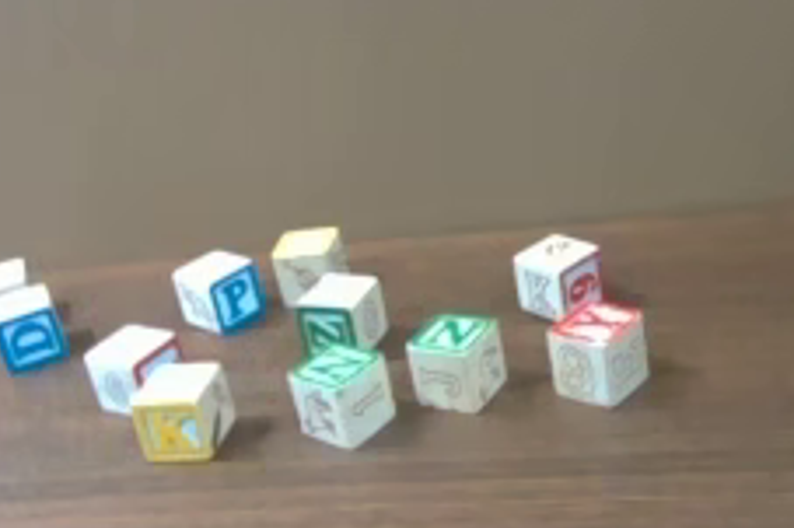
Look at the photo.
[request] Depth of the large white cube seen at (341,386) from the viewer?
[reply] 45.8cm.
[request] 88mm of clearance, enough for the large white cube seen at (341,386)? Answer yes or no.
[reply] Yes.
